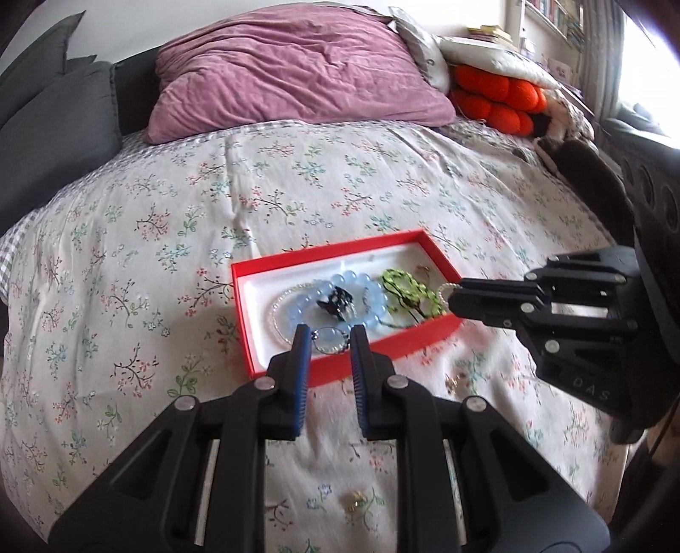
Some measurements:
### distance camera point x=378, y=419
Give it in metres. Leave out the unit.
0.068

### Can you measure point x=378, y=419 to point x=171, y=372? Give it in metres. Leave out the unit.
0.181

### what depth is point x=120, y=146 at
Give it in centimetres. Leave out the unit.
48.0

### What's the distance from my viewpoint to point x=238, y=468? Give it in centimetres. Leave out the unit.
4.6

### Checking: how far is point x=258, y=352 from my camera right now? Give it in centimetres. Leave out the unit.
16.3

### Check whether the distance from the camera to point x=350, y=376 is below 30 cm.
yep

